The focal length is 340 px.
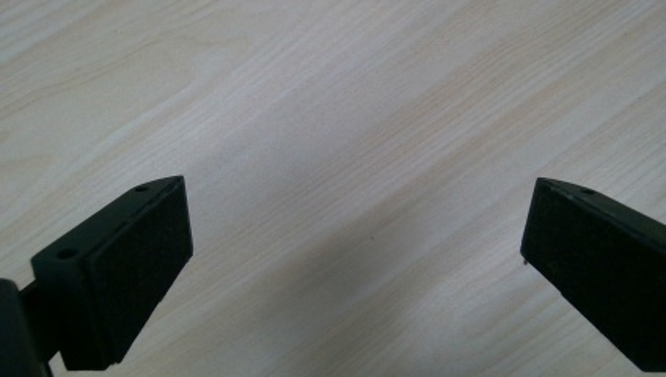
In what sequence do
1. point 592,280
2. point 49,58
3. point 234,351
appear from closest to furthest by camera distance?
1. point 592,280
2. point 234,351
3. point 49,58

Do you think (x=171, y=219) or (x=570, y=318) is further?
(x=570, y=318)

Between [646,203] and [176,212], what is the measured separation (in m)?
0.188

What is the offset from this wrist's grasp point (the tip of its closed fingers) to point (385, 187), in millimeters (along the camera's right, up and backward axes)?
(13, 2, -41)

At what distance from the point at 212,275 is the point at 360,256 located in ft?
0.212

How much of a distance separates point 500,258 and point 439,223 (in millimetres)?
30

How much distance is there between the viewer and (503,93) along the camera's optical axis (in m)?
0.158

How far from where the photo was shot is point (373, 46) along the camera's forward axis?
0.162m

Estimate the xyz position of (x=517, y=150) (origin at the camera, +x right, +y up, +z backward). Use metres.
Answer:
(0.083, 0.018, -0.154)

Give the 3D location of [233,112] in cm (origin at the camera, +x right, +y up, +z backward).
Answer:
(-4.6, 3.6, -15.8)

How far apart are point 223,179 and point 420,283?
0.320 ft

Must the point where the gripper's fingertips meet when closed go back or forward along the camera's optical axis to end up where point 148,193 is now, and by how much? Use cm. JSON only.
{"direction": "back", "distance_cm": 3.4}

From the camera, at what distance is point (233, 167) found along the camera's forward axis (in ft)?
0.507

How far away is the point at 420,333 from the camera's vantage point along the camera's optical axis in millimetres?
143

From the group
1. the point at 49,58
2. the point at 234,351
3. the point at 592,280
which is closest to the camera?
the point at 592,280

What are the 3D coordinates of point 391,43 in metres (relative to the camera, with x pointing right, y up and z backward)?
(0.028, 0.069, -0.162)

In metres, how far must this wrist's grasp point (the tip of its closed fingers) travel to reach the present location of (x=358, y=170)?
0.043

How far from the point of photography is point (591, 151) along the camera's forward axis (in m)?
0.153

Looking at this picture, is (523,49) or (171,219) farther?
(523,49)

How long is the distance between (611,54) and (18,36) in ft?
0.934

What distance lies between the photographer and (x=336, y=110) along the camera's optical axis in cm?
15.8

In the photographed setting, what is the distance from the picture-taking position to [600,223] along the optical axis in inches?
2.81

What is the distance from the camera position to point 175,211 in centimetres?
8.4

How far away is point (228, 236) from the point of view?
150mm

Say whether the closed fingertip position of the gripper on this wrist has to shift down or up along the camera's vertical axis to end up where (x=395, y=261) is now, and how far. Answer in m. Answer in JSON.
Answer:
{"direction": "down", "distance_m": 0.030}

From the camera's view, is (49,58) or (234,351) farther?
(49,58)
